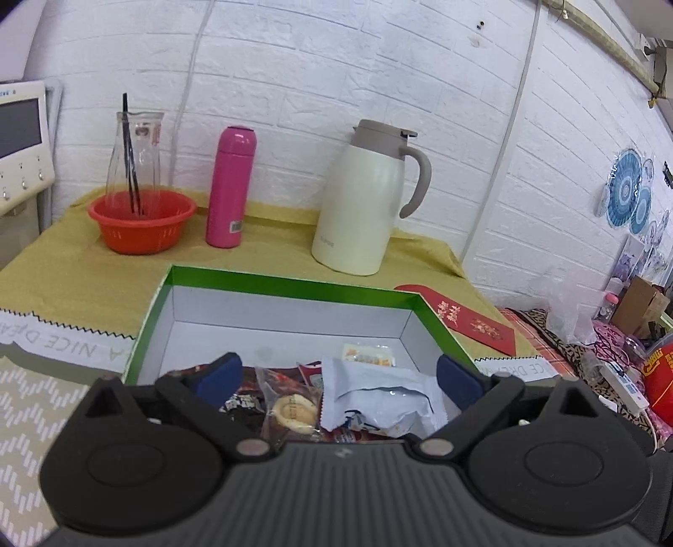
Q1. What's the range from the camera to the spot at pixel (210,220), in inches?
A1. About 19.2 inches

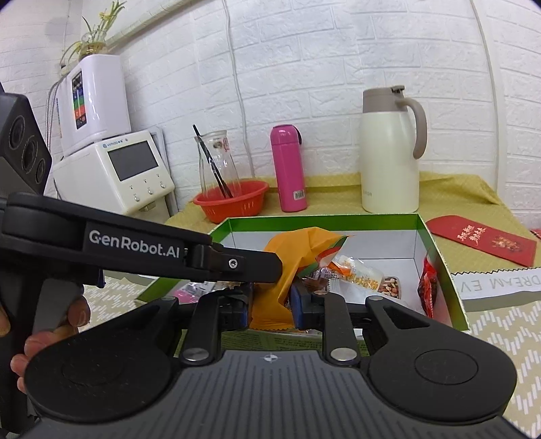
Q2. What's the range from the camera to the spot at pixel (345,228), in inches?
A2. About 13.3 inches

